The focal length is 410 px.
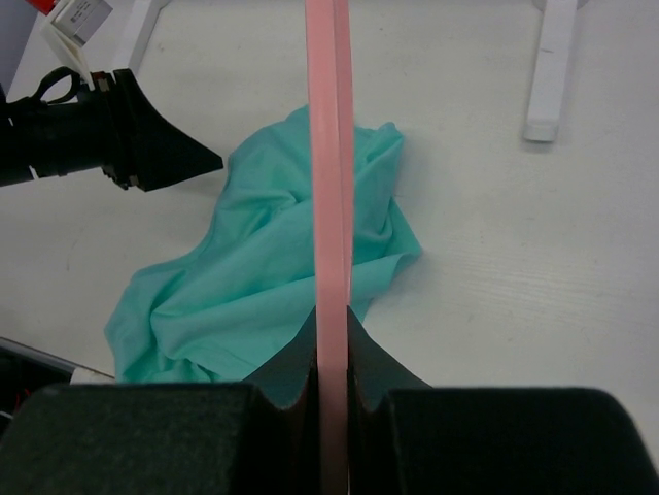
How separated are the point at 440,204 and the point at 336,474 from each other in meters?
0.37

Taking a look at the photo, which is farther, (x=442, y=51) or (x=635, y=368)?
(x=442, y=51)

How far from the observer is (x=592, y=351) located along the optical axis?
1.163ft

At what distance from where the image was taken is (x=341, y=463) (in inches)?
3.46

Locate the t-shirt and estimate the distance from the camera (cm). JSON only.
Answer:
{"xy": [257, 278], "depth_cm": 39.5}

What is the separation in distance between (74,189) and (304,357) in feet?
2.07

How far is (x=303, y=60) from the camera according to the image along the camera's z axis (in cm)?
51.5

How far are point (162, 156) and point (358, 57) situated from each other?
269 millimetres

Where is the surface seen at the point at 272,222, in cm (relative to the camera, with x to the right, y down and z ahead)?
(-6.2, -3.0, 38.3)

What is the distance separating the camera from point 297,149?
0.43m

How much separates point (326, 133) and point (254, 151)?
370 millimetres

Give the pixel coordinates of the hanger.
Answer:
(330,155)

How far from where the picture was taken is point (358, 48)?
1.619ft

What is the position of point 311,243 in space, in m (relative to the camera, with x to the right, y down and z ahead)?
(-0.024, -0.009, 0.379)

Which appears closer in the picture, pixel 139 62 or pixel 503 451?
pixel 503 451

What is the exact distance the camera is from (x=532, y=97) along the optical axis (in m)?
0.40

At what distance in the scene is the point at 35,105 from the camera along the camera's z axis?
31.5cm

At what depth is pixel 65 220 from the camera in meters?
0.58

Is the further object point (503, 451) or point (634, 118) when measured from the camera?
point (634, 118)
